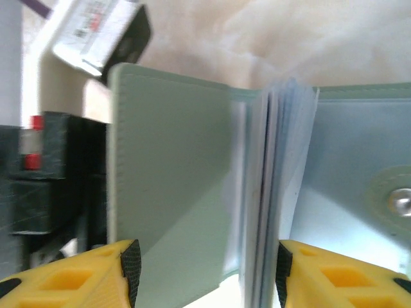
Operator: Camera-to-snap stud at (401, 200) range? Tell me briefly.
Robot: It's roughly 10 cm from the lens.
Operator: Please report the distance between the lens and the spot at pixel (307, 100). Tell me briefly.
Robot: Estimated at 10 cm.
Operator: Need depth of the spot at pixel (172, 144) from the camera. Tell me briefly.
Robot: Roughly 10 cm from the viewpoint.
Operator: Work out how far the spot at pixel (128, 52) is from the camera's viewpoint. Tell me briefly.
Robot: Around 13 cm.
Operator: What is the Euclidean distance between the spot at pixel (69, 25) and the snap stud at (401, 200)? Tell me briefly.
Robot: It's about 16 cm.
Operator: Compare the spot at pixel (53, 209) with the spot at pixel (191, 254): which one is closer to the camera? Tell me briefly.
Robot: Going with the spot at pixel (53, 209).
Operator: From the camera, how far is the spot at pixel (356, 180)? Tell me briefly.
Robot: Its depth is about 11 cm.
